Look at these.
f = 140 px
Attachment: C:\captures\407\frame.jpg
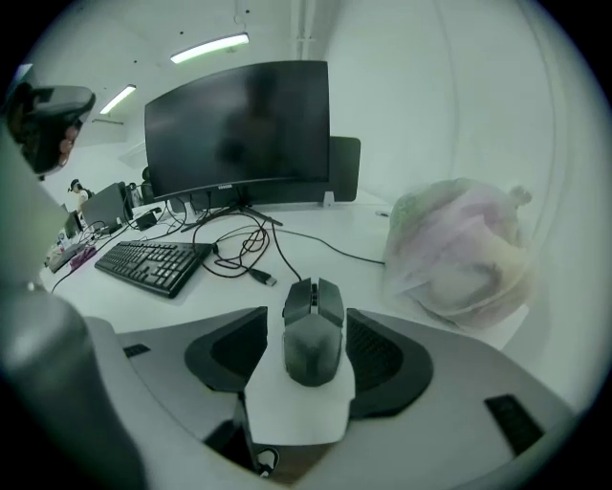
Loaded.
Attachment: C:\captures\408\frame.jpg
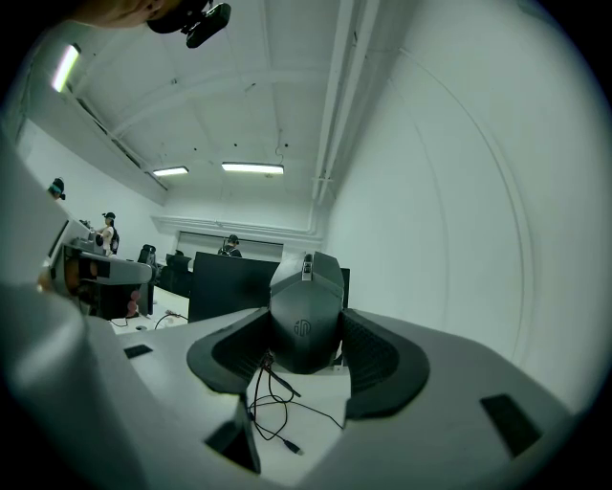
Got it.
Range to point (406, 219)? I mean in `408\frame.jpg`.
around 72.0 centimeters
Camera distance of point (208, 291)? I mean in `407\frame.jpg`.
around 19.3 centimeters
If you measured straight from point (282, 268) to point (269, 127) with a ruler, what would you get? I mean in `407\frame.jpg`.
around 36.5 centimeters
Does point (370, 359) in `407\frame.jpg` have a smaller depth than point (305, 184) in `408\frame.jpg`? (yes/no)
yes
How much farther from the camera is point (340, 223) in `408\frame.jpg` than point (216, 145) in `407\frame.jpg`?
204.8 centimeters
